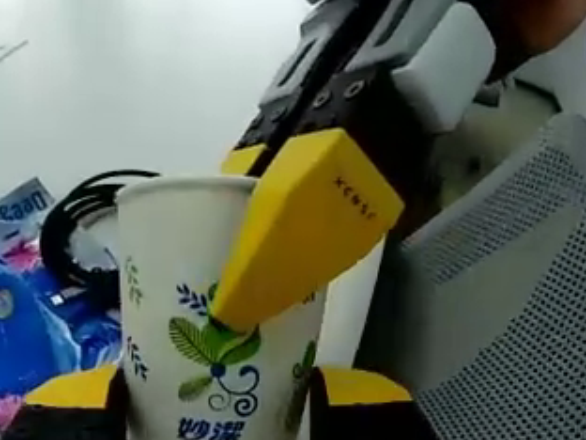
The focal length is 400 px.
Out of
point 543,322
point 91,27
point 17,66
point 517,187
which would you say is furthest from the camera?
point 91,27

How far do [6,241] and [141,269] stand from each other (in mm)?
214

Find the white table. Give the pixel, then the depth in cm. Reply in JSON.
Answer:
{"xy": [76, 31], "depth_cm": 49.6}

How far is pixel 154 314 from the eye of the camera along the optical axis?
0.297 feet

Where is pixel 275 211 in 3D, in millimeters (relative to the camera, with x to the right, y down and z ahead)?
(-4, -2, 81)

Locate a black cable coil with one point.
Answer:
(85, 228)

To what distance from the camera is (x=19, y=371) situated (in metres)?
0.17

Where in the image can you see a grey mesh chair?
[526,313]

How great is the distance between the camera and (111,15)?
1.762ft

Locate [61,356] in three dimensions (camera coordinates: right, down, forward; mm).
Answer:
(-117, 74, 172)

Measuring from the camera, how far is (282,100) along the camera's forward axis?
120 millimetres

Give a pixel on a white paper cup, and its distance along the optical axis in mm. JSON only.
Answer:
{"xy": [179, 331], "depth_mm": 89}

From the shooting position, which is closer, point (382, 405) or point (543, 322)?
point (382, 405)

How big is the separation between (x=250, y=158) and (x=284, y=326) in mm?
45

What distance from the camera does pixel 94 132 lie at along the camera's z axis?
0.34 meters

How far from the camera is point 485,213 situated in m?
0.23

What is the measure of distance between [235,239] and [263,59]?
0.42m

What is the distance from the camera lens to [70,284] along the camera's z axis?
8.32 inches

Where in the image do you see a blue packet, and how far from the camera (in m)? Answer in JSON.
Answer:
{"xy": [10, 313], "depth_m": 0.189}

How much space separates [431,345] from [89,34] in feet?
1.92

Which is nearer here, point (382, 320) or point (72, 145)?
point (382, 320)

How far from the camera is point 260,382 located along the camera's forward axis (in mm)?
95
